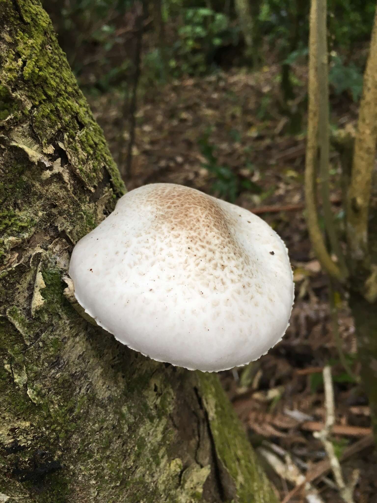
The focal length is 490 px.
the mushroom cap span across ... 115 millimetres
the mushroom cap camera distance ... 247 millimetres
